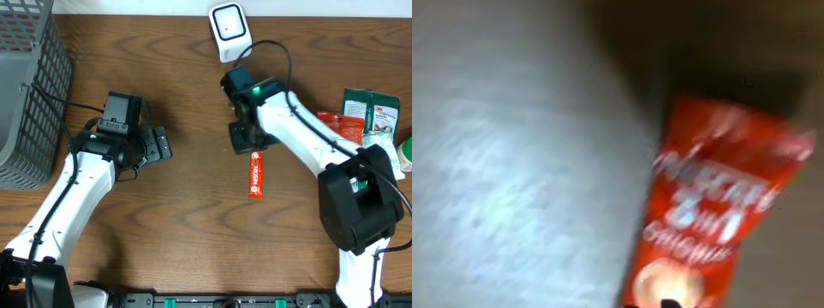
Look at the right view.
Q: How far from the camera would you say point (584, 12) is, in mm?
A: About 114 mm.
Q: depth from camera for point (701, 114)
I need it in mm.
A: About 113 mm.
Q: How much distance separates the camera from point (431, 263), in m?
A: About 0.140 m.
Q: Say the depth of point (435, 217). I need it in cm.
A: About 13.4 cm.
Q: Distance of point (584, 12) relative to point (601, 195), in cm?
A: About 4.7 cm.
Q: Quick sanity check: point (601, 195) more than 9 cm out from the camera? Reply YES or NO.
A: YES.
